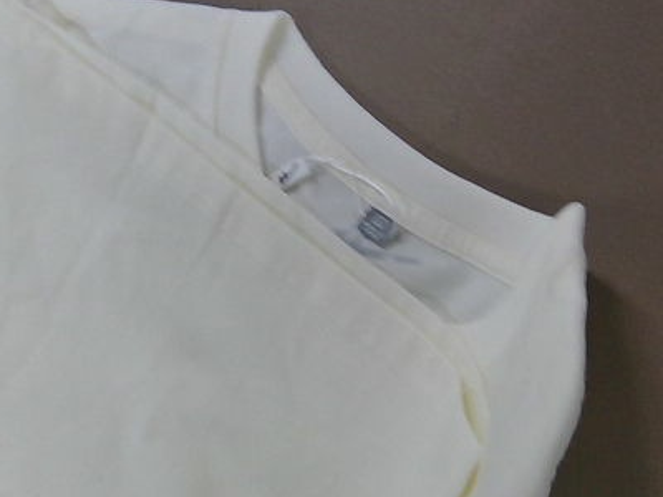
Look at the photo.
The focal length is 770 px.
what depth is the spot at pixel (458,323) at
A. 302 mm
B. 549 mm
A.
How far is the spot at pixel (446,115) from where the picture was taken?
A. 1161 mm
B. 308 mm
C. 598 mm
B.
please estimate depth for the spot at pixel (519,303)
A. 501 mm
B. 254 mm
B.
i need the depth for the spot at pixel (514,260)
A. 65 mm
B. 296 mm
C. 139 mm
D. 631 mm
B.
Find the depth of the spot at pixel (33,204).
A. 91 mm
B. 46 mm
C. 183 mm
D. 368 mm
D.
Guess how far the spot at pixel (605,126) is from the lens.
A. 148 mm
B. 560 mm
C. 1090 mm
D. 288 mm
D.
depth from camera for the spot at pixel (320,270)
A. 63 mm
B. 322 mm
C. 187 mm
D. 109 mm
B.
